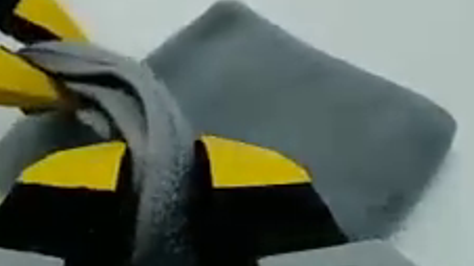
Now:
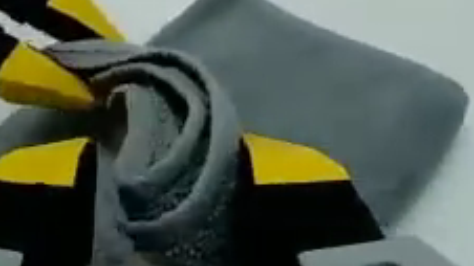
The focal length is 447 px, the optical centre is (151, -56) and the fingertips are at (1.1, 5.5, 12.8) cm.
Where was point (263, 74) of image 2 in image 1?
[263, 94]
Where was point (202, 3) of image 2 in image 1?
[205, 19]
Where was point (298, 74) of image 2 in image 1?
[298, 96]
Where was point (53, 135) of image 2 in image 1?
[62, 139]
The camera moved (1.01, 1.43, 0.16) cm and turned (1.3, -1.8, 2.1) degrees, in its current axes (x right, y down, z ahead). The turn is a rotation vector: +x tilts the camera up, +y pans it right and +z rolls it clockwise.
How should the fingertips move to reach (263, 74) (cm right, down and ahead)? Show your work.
In image 1: (263, 94)
Lens distortion: too large to triangulate
Depth: about 23.1 cm
Right of the camera: about 6.1 cm
Down from the camera: about 7.1 cm
From the fingertips = (right, down, depth) - fingertips = (6.1, 7.1, 23.1) - (1.1, 5.5, 12.8) = (5.0, 1.6, 10.3) cm
Would the fingertips close on that exact spot? no
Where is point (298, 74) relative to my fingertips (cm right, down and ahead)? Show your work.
In image 1: (298, 96)
Lens distortion: too large to triangulate
Depth: about 22.0 cm
Right of the camera: about 7.8 cm
Down from the camera: about 6.9 cm
From the fingertips = (right, down, depth) - fingertips = (7.8, 6.9, 22.0) - (1.1, 5.5, 12.8) = (6.7, 1.4, 9.2) cm
Would the fingertips close on that exact spot? no
